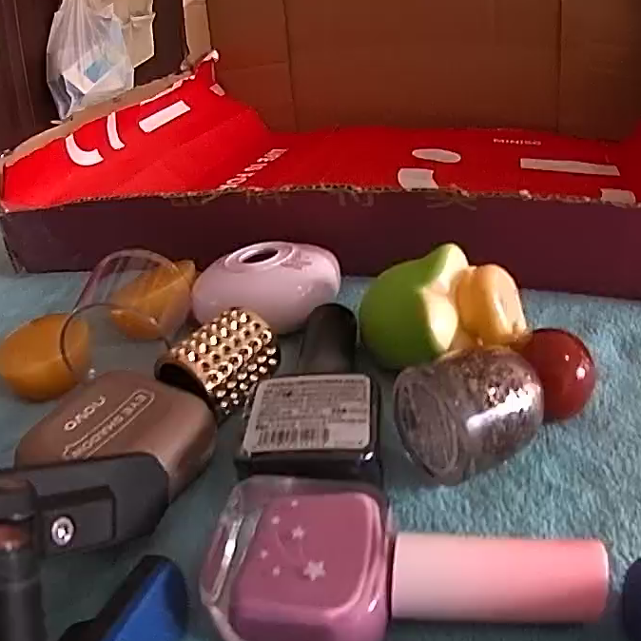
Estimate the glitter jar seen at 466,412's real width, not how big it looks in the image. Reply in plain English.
3.7 centimetres wide.
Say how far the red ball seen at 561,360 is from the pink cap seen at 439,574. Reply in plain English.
Roughly 7.2 centimetres.
